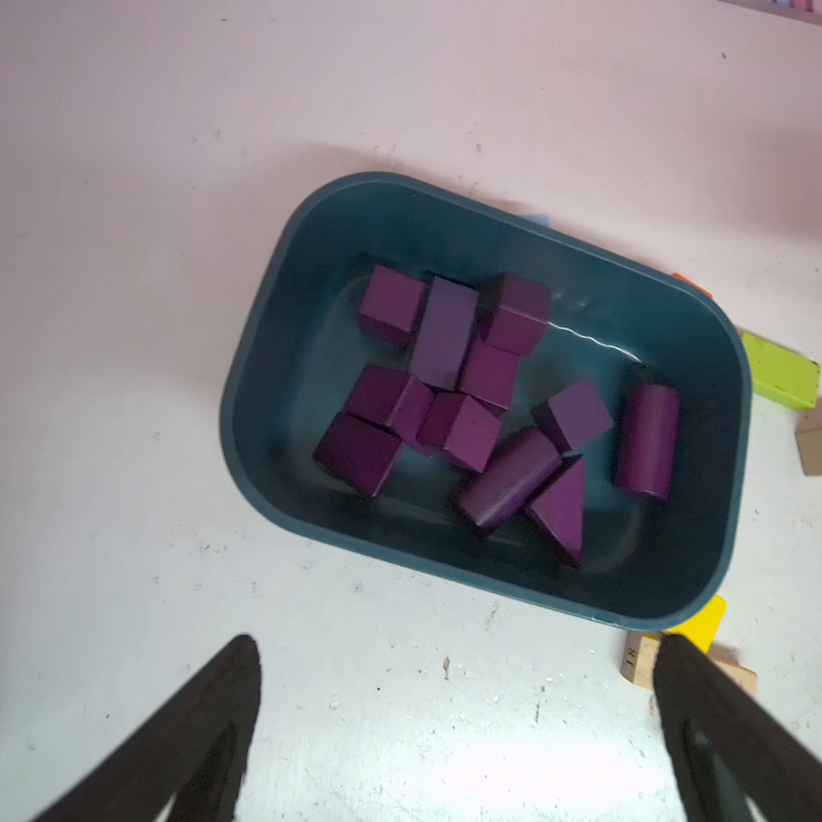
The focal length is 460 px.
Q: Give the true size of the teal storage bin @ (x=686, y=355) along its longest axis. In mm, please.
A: 243 millimeters
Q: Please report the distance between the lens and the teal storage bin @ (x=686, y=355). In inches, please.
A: 10.5 inches
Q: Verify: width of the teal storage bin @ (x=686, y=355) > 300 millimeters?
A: no
